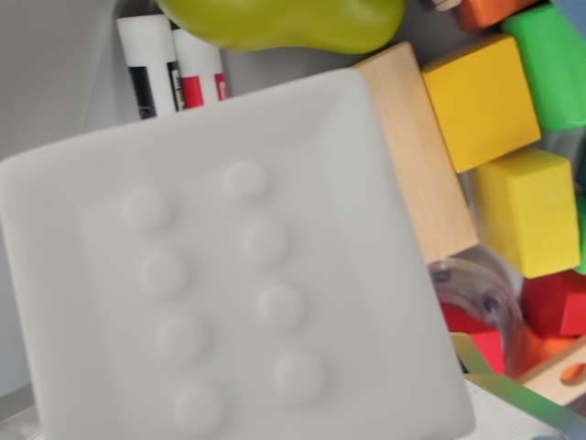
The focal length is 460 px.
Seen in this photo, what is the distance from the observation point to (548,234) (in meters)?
0.178

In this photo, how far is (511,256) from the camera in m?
0.192

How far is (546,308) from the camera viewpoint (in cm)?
21.2

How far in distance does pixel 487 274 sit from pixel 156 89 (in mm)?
168

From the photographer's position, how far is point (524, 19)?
0.556 ft

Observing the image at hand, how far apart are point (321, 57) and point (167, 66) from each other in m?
0.064

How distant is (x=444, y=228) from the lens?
0.648 ft

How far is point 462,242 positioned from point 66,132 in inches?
6.47

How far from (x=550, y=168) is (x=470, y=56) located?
0.050 meters

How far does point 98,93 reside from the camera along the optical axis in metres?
0.180

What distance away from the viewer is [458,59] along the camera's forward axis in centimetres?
16.8

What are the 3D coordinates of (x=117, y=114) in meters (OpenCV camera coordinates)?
(-0.073, -0.043, 0.187)

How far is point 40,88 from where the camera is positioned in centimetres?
15.4

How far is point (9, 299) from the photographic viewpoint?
22.6 cm

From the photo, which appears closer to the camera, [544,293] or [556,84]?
[556,84]

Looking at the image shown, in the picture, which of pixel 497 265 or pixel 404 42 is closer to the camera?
pixel 404 42

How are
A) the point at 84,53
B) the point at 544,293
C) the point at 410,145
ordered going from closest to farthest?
the point at 84,53, the point at 410,145, the point at 544,293

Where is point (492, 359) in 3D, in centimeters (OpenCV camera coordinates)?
(8.0, 5.8, 19.5)

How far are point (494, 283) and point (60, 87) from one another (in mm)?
202

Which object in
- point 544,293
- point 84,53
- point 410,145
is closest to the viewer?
point 84,53

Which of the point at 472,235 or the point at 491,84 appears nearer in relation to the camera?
the point at 491,84

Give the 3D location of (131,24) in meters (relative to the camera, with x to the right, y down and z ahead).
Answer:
(-0.059, -0.069, 0.164)

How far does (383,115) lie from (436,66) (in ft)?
0.085
